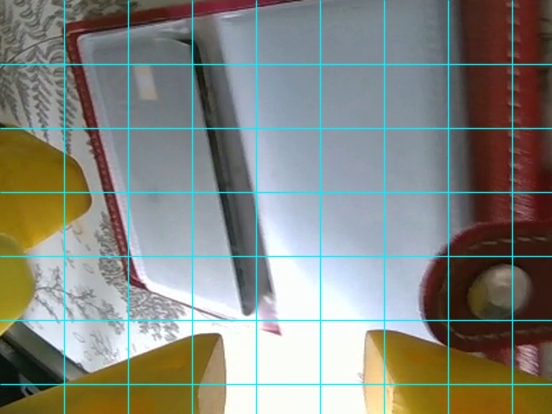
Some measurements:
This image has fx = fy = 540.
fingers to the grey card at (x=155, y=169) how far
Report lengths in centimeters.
Right now, the grey card at (x=155, y=169) is 9.6 centimetres from the gripper tips.
